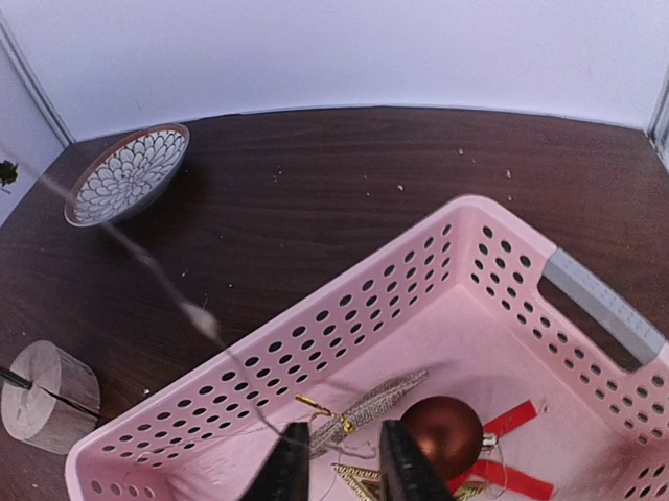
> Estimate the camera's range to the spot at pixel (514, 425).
18.3cm
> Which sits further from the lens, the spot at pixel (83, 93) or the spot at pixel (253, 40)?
the spot at pixel (83, 93)
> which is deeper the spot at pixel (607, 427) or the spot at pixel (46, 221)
the spot at pixel (46, 221)
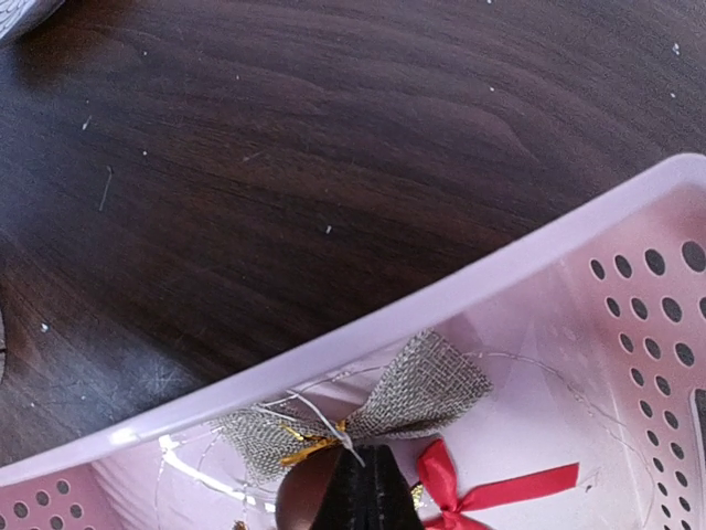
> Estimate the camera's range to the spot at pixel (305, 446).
12.8cm
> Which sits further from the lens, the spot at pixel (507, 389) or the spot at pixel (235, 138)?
the spot at pixel (235, 138)
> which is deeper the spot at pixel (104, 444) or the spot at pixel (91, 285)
the spot at pixel (91, 285)
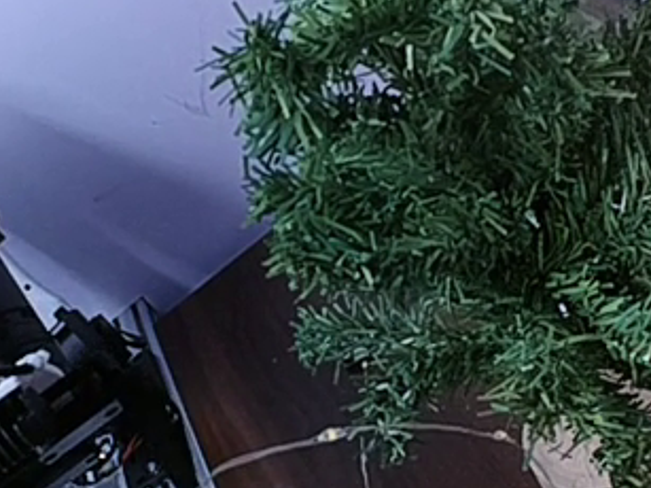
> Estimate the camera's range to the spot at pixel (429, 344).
30.0cm
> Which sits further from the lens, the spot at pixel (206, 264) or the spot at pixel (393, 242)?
the spot at pixel (206, 264)
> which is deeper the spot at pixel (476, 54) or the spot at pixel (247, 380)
the spot at pixel (247, 380)
